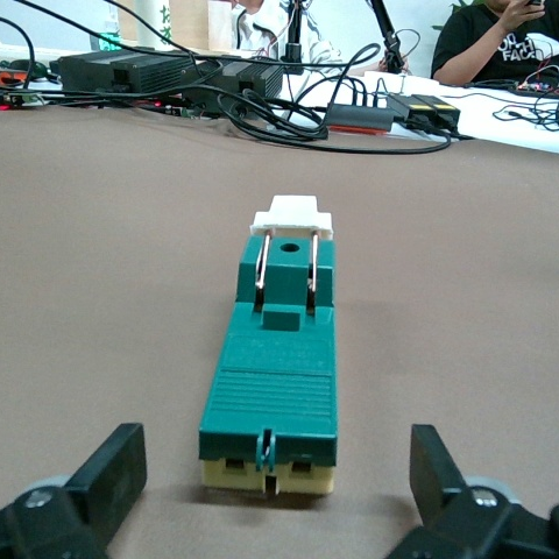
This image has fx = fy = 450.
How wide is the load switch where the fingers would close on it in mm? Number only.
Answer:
42
